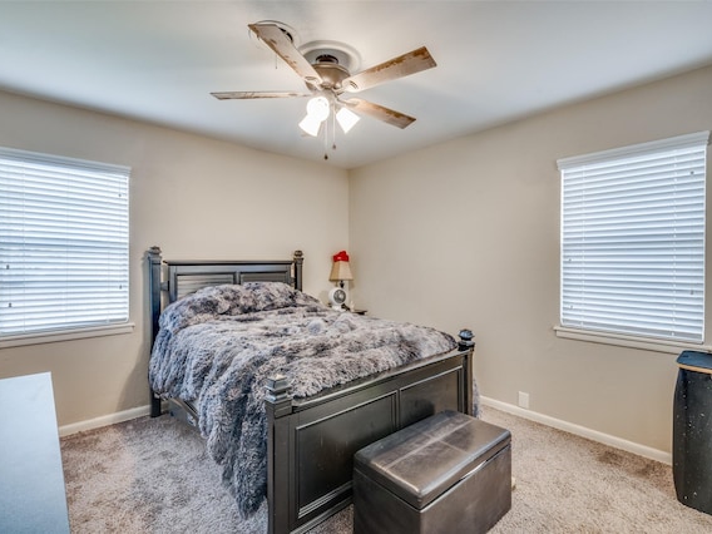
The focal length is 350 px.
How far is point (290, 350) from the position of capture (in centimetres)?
199

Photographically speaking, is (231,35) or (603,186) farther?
(603,186)

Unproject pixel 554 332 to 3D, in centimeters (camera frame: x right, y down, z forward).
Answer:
(165, 55, 298)

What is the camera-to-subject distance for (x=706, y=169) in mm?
2331

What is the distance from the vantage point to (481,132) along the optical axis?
11.2 ft

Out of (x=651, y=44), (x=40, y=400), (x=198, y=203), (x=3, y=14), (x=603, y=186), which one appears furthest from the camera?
(x=198, y=203)

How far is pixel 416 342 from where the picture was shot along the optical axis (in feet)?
7.52

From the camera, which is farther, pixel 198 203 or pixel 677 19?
pixel 198 203

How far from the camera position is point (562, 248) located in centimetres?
295

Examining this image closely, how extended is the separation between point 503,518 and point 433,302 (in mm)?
2144

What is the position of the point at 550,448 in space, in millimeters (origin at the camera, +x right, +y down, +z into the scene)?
(1434, 1337, 2649)

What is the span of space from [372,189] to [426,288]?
4.81 ft

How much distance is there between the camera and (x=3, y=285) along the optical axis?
2.50m

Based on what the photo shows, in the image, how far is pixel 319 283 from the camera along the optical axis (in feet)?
14.8

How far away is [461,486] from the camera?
160cm

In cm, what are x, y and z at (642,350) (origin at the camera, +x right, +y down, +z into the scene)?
(203, 59, 257)

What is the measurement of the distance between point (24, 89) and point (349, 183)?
3.28 metres

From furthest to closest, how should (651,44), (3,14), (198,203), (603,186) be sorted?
(198,203) > (603,186) > (651,44) > (3,14)

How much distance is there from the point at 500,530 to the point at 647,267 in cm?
202

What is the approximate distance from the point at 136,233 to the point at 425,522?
10.1ft

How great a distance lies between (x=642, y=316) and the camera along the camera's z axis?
102 inches

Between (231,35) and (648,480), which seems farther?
(648,480)

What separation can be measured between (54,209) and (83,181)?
1.04ft
